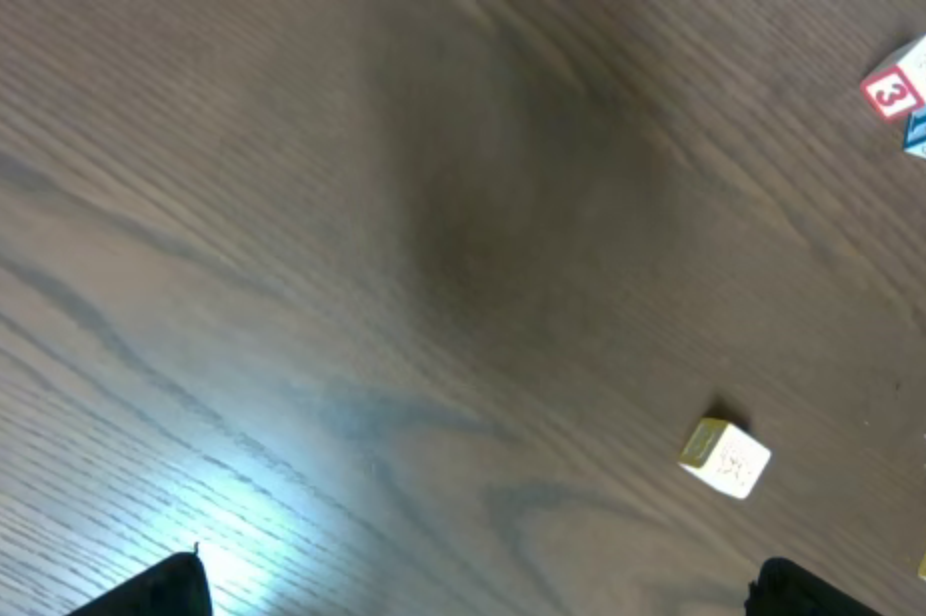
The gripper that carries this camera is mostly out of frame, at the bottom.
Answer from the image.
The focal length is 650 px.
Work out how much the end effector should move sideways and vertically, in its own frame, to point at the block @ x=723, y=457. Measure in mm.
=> Move the gripper 127 millimetres right and 122 millimetres down.
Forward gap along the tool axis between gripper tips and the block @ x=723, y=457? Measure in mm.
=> Close to 213 millimetres.
